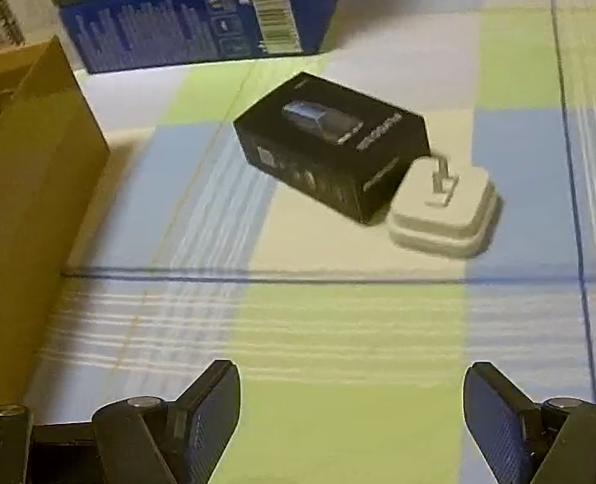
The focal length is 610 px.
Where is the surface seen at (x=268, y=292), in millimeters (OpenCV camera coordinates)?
(-19, 33, 407)

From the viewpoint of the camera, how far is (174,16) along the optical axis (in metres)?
0.580

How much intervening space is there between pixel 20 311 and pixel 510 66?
1.467 ft

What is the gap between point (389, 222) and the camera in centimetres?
40.3

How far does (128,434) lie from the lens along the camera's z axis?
88mm

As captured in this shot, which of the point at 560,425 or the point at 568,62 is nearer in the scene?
the point at 560,425

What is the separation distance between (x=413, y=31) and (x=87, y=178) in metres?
0.338

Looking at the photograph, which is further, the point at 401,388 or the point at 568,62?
the point at 568,62

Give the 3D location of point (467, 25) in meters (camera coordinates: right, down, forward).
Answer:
(0.165, -0.213, 0.564)

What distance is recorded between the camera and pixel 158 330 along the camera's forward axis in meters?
0.406

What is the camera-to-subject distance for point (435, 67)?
53.1cm

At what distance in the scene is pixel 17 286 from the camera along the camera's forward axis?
15.71 inches

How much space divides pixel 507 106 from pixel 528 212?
0.119m

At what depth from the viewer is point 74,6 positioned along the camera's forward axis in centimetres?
59.5

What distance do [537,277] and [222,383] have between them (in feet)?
0.952

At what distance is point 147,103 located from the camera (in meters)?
0.593

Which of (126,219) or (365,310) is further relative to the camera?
(126,219)
